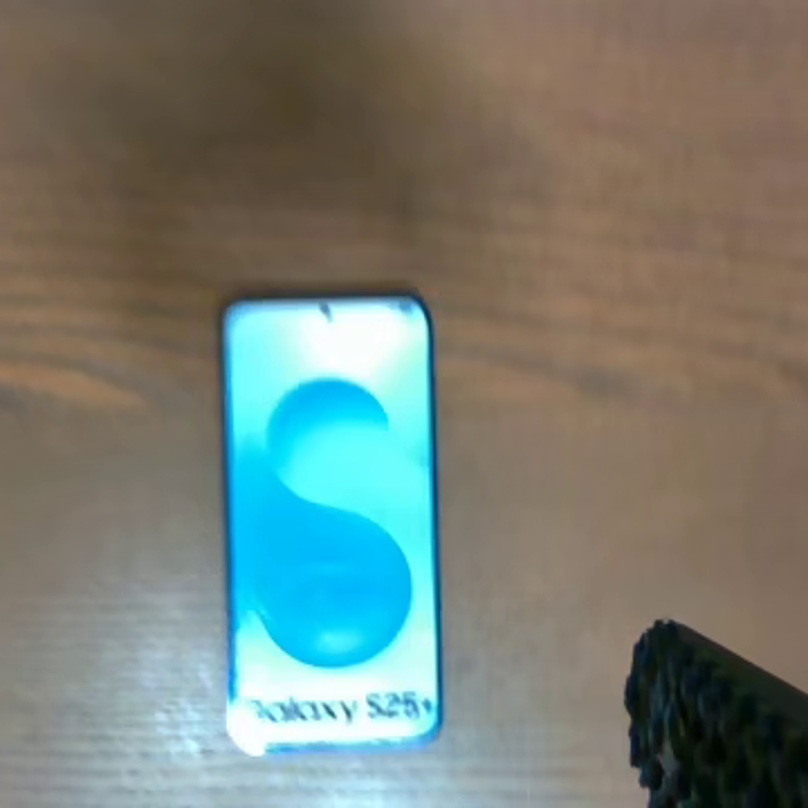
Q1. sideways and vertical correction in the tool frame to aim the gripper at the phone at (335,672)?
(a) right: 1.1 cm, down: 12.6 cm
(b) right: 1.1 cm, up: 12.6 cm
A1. (a)

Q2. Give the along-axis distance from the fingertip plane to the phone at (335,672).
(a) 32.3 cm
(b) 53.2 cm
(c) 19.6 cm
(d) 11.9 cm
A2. (d)

